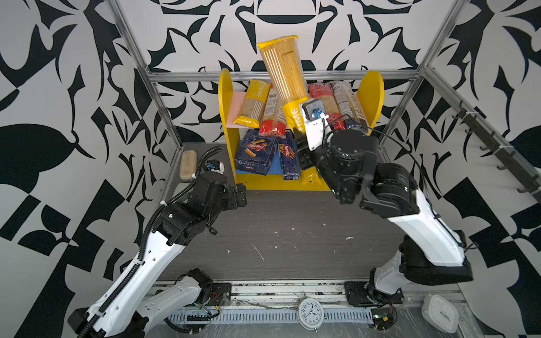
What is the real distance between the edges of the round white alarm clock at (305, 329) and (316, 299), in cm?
8.9
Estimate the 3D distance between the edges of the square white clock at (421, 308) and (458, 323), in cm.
10.9
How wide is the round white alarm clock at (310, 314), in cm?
8.1
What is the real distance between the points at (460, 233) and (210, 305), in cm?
73.9
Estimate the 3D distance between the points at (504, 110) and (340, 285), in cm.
74.8
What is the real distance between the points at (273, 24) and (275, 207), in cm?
74.4
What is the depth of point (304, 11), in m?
0.781
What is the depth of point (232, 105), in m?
0.785
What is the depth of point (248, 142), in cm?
94.6
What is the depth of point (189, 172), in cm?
105.4
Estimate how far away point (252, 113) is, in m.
0.714
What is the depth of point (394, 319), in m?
0.705
